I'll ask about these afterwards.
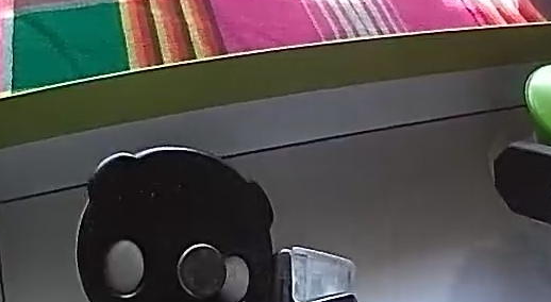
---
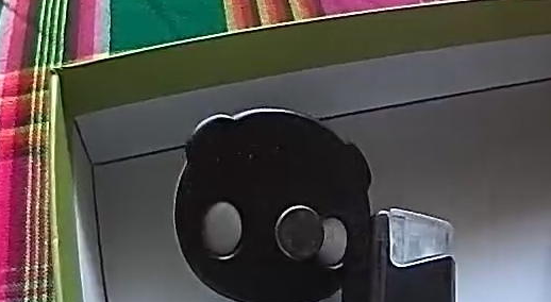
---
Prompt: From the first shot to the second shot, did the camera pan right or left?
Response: left

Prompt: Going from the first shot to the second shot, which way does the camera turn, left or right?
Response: left

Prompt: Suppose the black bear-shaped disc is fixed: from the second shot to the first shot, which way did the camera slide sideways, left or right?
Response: right

